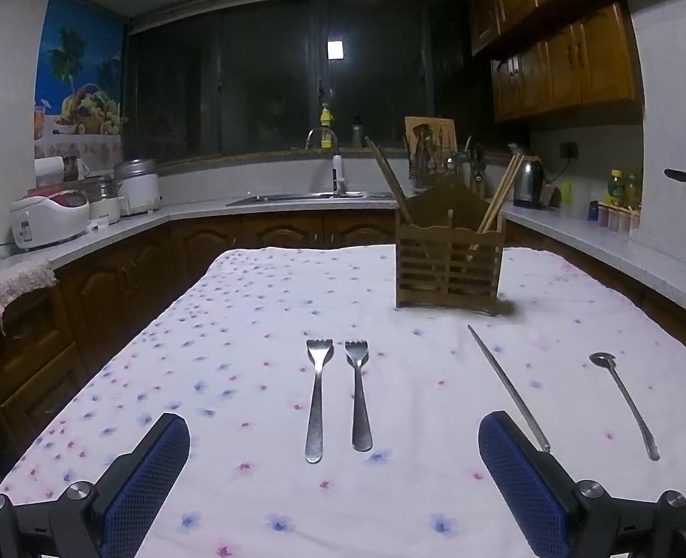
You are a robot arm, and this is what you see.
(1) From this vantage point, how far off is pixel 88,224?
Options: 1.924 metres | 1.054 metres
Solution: 1.054 metres
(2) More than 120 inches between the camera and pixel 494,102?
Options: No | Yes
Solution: No
